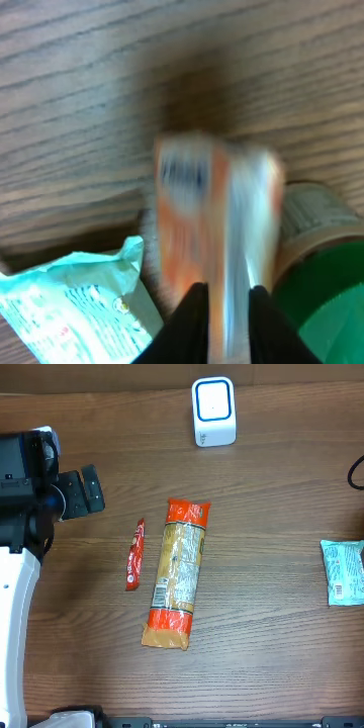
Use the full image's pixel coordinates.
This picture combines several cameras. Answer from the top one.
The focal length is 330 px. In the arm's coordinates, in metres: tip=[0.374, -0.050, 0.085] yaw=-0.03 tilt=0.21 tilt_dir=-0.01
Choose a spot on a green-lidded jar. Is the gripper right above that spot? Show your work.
Green-lidded jar: at (356, 294)
Spot straight below the gripper: (196, 177)
Error right in the picture ≈ 0.044 m
Error up in the picture ≈ -0.011 m
Picture right, in the arm's axes = (cos(yaw), sin(yaw)) = (cos(-0.03), sin(-0.03)) = (1.000, -0.030)
Picture up, in the arm's axes = (-sin(yaw), cos(yaw)) = (0.030, 1.000)
Move = error right · picture right + error up · picture up = 0.044 · (1.000, -0.030) + (-0.011) · (0.030, 1.000) = (0.044, -0.012) m
Goal = tip + move = (0.374, -0.050) + (0.044, -0.012) = (0.418, -0.062) m
Distance to move = √(0.044² + (-0.012)²) = 0.046 m
Lined up (within 0.02 m)? 0.046 ≥ 0.02, so no
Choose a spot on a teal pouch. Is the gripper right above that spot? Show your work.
Teal pouch: at (64, 304)
Spot straight below the gripper: (196, 177)
Error right in the picture ≈ -0.070 m
Error up in the picture ≈ -0.051 m
Picture right, in the arm's axes = (cos(yaw), sin(yaw)) = (cos(-0.03), sin(-0.03)) = (1.000, -0.030)
Picture up, in the arm's axes = (-sin(yaw), cos(yaw)) = (0.030, 1.000)
Move = error right · picture right + error up · picture up = -0.070 · (1.000, -0.030) + (-0.051) · (0.030, 1.000) = (-0.072, -0.049) m
Goal = tip + move = (0.374, -0.050) + (-0.072, -0.049) = (0.302, -0.099) m
Distance to move = √((-0.072)² + (-0.049)²) = 0.087 m
Lined up (within 0.02 m)? 0.087 ≥ 0.02, so no
